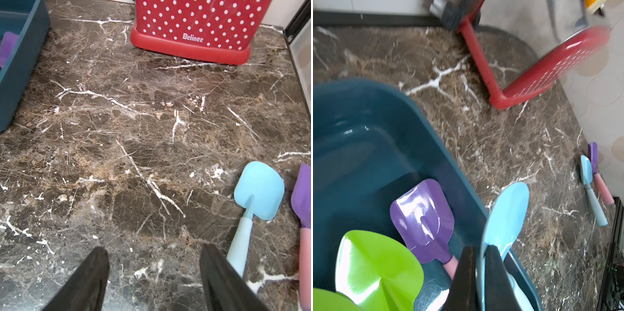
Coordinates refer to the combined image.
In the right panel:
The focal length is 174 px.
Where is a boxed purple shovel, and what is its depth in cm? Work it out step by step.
Location: (424, 217)
Edges: (406, 245), (453, 221)
Size in the image = sqrt((453 - 406)^2 + (245 - 221)^2) = 53 px
Actual size ≈ 6.5 cm
Distance = focal length * actual size / size in the image = 174 * 6.5 / 53 = 21.3 cm
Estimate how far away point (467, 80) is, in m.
0.34
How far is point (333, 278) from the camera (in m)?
0.17
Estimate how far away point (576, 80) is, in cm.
65.2
